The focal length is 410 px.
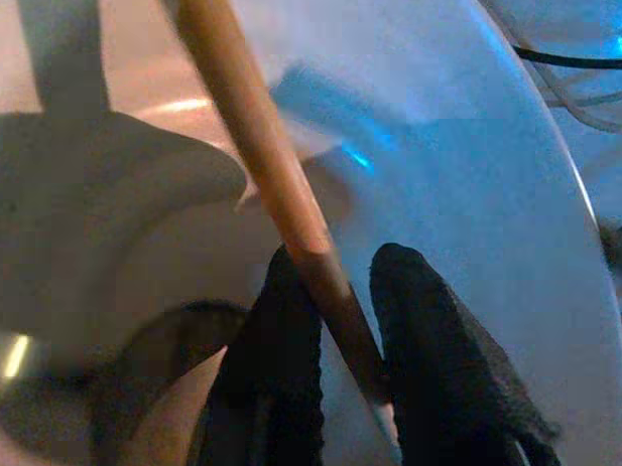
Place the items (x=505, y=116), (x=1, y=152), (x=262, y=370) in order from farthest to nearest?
(x=505, y=116), (x=1, y=152), (x=262, y=370)

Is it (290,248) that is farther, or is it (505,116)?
(505,116)

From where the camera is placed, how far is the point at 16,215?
9.3 cm

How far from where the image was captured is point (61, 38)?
8.2cm

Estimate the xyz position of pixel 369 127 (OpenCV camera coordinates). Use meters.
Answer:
(0.018, -0.032, 0.123)

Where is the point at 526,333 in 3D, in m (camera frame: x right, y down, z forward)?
(0.059, 0.028, 0.112)

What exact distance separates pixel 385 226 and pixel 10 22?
0.106 m

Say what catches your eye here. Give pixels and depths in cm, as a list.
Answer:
- wooden stick (264, 182): 6.5 cm

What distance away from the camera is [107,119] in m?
0.099

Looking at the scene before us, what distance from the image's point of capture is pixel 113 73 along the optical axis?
94 millimetres

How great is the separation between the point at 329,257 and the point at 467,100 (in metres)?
0.064

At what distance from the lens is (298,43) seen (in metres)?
0.103

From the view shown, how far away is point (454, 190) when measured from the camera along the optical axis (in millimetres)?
123

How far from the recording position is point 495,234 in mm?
115

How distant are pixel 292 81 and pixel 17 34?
6.1 cm

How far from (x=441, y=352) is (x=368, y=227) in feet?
0.242

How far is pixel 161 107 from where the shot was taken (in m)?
0.105

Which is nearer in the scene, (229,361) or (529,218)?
(229,361)
